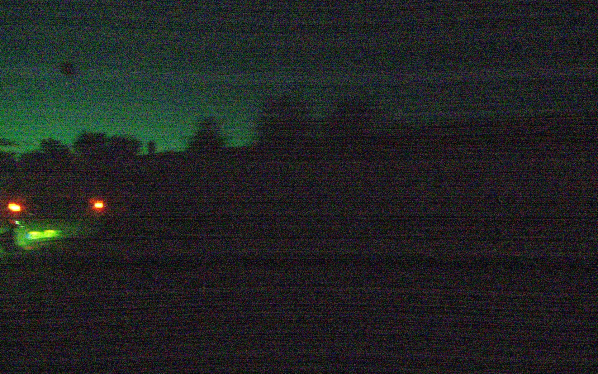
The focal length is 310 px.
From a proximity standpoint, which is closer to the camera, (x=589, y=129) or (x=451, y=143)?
(x=589, y=129)

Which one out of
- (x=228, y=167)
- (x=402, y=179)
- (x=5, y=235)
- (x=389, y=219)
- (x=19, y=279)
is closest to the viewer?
(x=19, y=279)

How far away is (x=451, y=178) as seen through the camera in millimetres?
12784

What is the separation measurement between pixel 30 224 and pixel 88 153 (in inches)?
1725

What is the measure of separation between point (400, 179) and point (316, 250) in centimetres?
795

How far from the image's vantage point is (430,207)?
12111 mm

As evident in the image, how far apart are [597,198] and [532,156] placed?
4314 millimetres

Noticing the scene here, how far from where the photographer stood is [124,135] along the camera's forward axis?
3698 cm

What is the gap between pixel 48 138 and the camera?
70866 mm

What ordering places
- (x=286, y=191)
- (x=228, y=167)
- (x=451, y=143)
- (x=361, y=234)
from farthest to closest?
(x=451, y=143), (x=228, y=167), (x=286, y=191), (x=361, y=234)

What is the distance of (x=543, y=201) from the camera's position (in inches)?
411

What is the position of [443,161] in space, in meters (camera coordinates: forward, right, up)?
(16.09, 7.58, 1.56)

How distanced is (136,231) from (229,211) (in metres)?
5.30

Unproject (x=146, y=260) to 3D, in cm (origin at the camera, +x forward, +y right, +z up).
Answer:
(702, -351, -150)

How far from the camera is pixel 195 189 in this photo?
69.1ft

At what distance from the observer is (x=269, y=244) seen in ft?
30.7

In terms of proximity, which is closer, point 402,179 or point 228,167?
point 402,179

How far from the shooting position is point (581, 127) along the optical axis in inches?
518

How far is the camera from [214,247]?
8.94 metres

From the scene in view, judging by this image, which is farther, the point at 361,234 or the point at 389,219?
the point at 389,219

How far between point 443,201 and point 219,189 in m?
13.7

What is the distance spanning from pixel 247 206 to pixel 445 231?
10.3 meters

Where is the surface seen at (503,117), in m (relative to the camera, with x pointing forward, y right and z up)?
(26.00, 17.31, 6.15)
